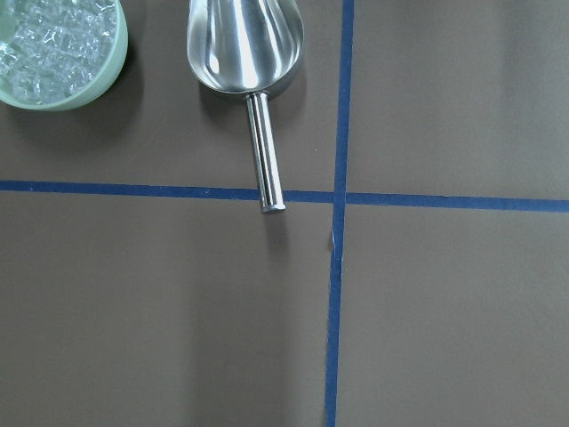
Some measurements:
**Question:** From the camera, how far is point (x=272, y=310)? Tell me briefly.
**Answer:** By my estimate, point (x=272, y=310) is 360 millimetres from the camera.

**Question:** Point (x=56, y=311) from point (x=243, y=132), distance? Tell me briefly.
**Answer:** From point (x=56, y=311) to point (x=243, y=132) it is 239 millimetres.

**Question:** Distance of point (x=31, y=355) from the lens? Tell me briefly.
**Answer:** The range from the camera to point (x=31, y=355) is 380 millimetres.

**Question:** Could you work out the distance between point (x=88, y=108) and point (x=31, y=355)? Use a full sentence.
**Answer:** The actual distance between point (x=88, y=108) and point (x=31, y=355) is close to 235 millimetres.

